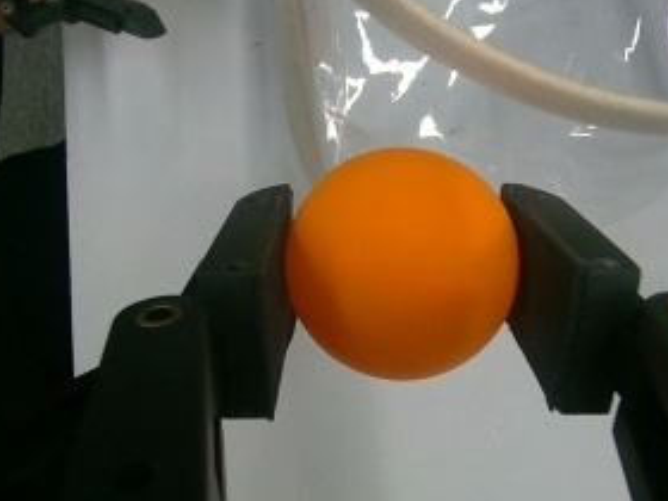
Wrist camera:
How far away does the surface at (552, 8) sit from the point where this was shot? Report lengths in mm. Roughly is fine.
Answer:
The camera is 308 mm from the surface at (552, 8).
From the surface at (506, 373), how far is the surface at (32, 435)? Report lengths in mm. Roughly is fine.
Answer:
Approximately 261 mm.
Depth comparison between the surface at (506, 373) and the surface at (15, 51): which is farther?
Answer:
Farther: the surface at (15, 51)
